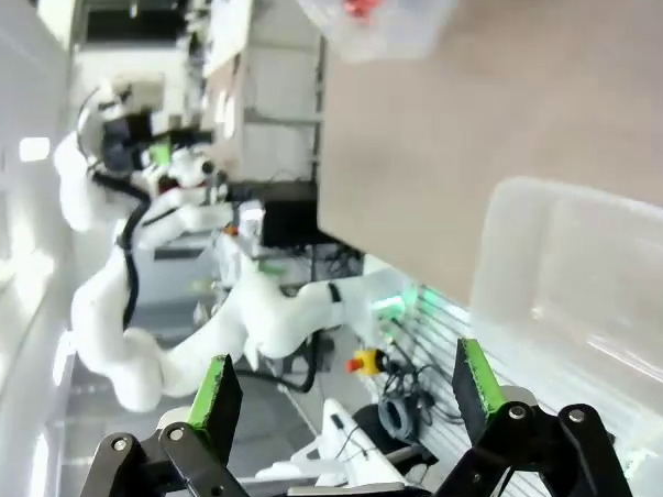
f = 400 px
| farther from lens, pixel x=503, y=322 or pixel x=192, y=360 | pixel x=192, y=360 |
| pixel x=188, y=282 z-depth (m) | 4.8 |
| depth of pixel x=98, y=399 (m) | 3.7 |
| pixel x=165, y=90 vs pixel x=234, y=68 closest | pixel x=234, y=68 |
| pixel x=67, y=428 depth value (m) | 3.2 |
